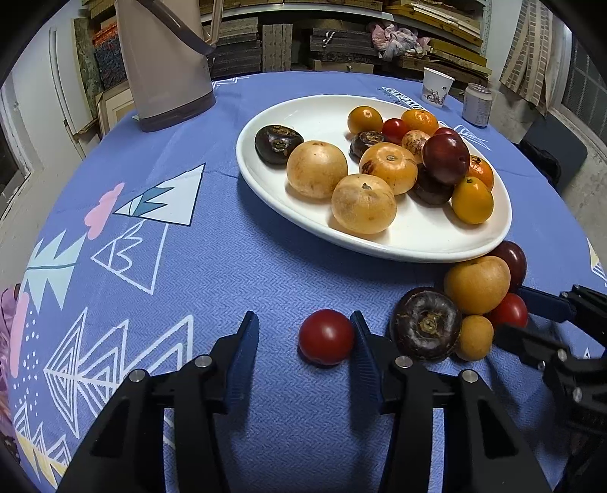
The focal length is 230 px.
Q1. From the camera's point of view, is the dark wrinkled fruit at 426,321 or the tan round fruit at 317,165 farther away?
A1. The tan round fruit.

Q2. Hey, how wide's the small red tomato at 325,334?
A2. 26 mm.

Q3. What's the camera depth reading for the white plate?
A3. 155 mm.

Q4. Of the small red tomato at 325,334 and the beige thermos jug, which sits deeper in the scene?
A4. The beige thermos jug.

